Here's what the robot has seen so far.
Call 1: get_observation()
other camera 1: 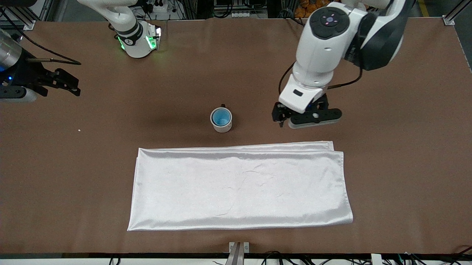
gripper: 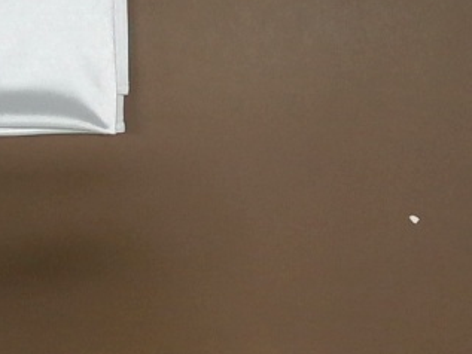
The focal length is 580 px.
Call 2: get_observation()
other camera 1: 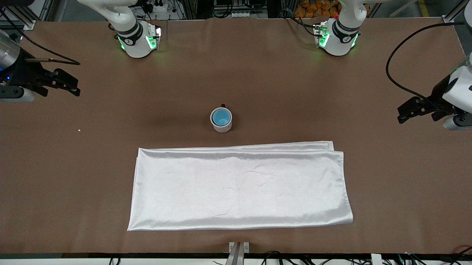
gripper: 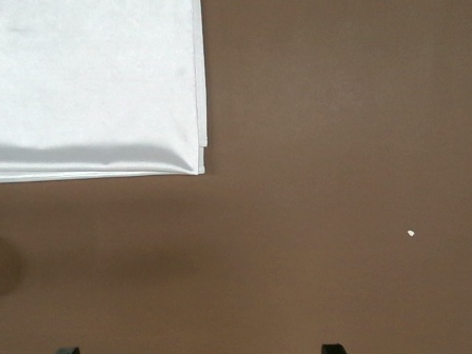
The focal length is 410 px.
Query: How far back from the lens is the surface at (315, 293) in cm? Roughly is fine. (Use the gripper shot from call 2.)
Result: 60cm
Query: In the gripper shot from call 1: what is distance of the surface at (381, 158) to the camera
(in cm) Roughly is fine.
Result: 62cm
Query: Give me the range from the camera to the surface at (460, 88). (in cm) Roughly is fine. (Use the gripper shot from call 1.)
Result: 62cm
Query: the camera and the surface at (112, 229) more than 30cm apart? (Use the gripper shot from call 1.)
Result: yes
